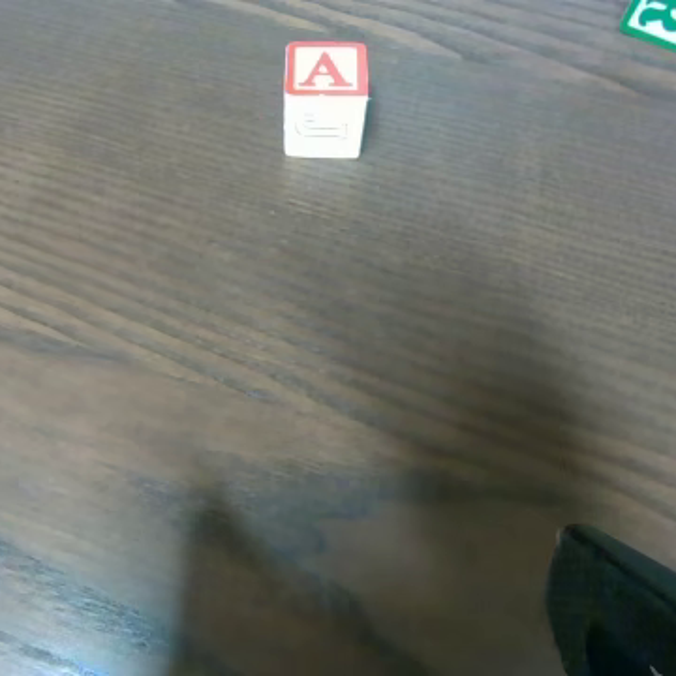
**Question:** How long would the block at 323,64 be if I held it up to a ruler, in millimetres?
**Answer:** I'd say 41 millimetres.

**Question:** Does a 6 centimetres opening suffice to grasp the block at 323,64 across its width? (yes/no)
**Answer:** Yes

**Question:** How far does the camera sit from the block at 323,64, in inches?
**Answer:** Roughly 8.7 inches.

